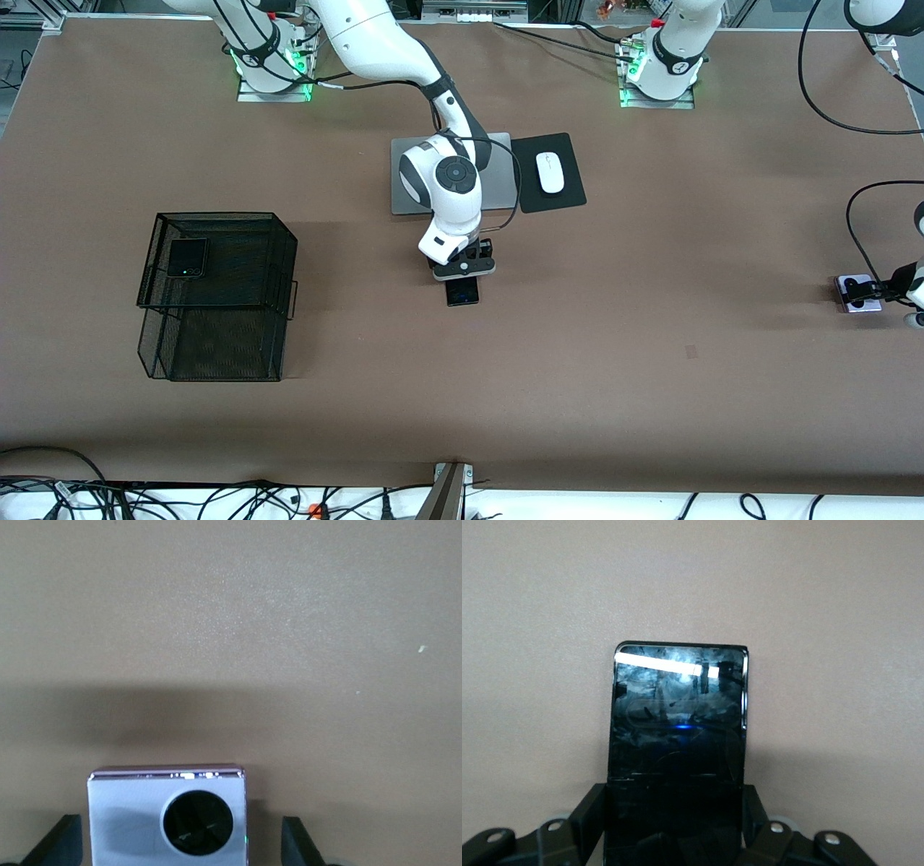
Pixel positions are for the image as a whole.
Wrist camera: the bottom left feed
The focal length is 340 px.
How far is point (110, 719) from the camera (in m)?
0.167
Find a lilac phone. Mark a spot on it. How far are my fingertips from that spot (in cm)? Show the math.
Where the fingertips would meet: at (182, 824), depth: about 16.4 cm
Lilac phone: at (168, 832), depth: about 15.5 cm
Ahead = object depth - fingertip depth = 15.5 - 16.4 = -0.9 cm
Right of the fingertips: about -0.6 cm
Down from the fingertips: about 0.0 cm
Distance = sqrt(ahead^2 + right^2 + down^2) = sqrt((-0.9)^2 + (-0.6)^2 + 0.0^2) = 1.1 cm
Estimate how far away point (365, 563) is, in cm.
15.9
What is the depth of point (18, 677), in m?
0.165
